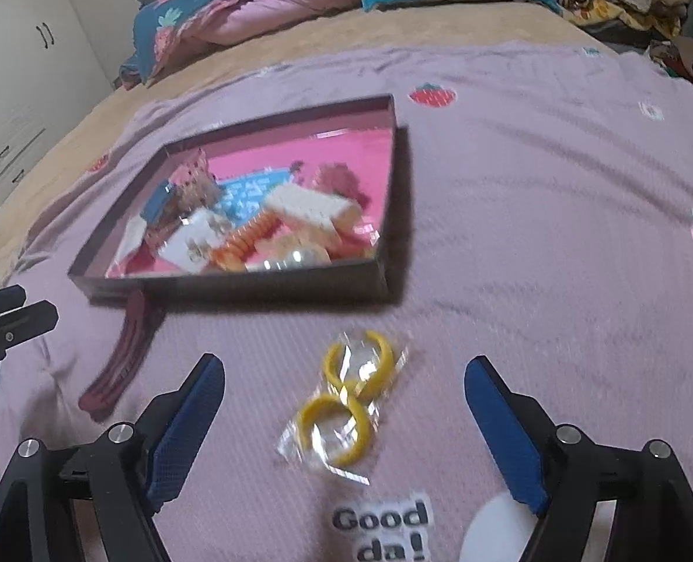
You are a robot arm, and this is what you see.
**Q: distance between point column 131, row 152 and point column 302, row 14 (centimetres)? Roughly is fine.**
90

**Give me the depth of point column 131, row 152. (Unit: centimetres) Roughly is fine.**
51

**Estimate the real-world distance between point column 530, row 115 and point column 320, row 331. (Unit: centimetres) Roughly is fine.**
30

**I'd like to know how much farther point column 302, row 14 is than point column 530, row 115 from where the camera is. (Unit: centimetres) Roughly is fine.**
70

